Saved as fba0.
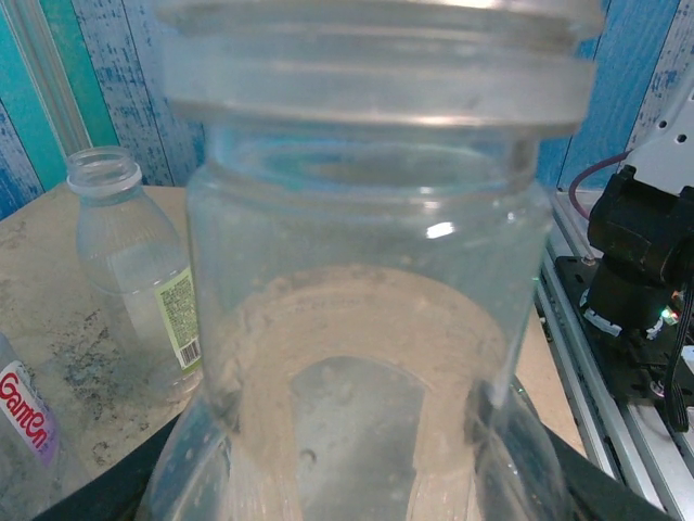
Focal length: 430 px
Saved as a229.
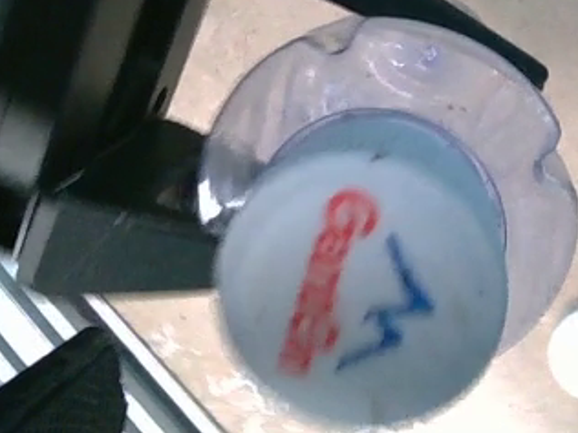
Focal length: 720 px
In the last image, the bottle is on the right.
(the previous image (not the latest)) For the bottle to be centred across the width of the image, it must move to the right.
